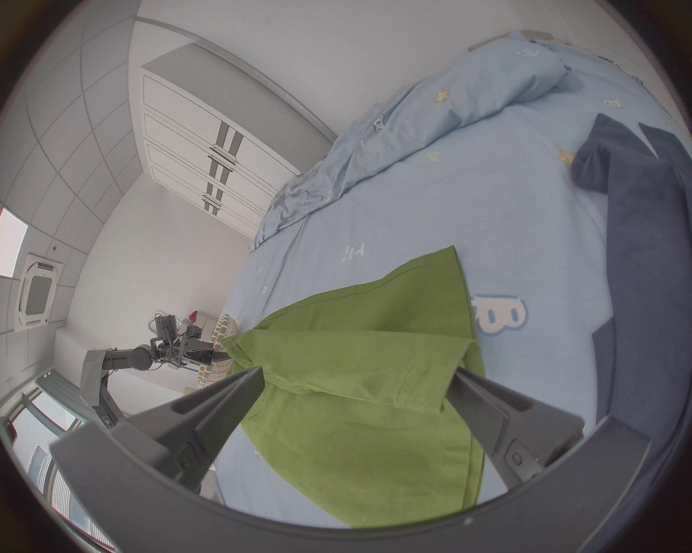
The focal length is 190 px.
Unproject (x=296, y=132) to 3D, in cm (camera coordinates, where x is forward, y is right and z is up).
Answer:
(113.2, -36.0, 105.7)

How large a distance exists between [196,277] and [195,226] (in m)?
0.778

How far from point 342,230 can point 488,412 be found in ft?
1.218

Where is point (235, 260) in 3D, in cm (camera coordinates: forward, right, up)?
(256.7, -166.1, 24.8)

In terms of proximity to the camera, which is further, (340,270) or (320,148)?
(320,148)

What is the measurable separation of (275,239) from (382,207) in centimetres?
64.3

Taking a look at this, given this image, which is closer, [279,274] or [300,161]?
[279,274]

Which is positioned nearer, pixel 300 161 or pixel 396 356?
pixel 396 356

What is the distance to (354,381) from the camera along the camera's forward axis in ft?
0.361

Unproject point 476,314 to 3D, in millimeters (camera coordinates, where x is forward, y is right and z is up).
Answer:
(141, 114, -32)

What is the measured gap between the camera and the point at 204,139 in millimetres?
966

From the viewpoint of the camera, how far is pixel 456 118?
0.246 metres

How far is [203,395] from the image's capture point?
0.175 feet

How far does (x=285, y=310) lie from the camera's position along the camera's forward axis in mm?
382

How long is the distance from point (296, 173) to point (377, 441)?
1.395 metres

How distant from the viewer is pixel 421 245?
8.64 inches

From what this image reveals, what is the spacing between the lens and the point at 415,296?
0.183 metres

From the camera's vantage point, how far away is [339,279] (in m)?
0.312

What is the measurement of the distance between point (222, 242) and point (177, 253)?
2.413 ft

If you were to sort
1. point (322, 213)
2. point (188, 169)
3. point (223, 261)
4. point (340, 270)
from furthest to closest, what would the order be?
point (223, 261) → point (188, 169) → point (322, 213) → point (340, 270)

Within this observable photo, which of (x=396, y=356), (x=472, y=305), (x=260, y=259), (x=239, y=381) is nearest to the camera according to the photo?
(x=239, y=381)

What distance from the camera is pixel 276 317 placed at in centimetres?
39.3

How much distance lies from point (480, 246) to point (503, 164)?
130 mm
